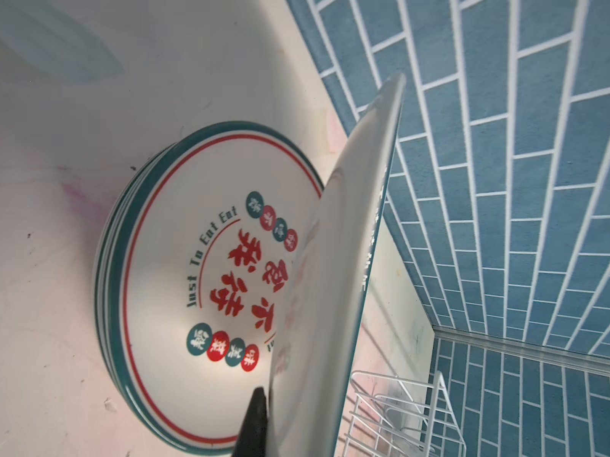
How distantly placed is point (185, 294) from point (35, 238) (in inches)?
3.01

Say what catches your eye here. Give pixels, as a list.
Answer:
- plate [333, 277]

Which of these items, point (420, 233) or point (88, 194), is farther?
point (420, 233)

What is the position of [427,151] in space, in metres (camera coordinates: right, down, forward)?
(0.172, -0.101, 0.401)

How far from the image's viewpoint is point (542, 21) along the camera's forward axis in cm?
26.8

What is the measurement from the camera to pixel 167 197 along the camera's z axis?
4.80 inches

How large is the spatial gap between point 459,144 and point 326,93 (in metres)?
0.19

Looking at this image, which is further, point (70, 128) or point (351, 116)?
point (351, 116)

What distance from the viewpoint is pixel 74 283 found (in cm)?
12.2

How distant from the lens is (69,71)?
5.00 inches

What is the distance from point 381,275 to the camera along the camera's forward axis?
488 millimetres

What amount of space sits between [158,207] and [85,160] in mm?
57

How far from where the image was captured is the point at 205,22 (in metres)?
0.20

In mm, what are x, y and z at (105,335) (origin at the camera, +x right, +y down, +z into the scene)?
(-87, 43, 98)

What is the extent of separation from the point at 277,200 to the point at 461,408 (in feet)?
3.03

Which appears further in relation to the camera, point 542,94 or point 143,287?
point 542,94

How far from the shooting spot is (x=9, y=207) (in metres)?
0.10

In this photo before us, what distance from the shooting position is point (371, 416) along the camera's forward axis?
44.7 cm
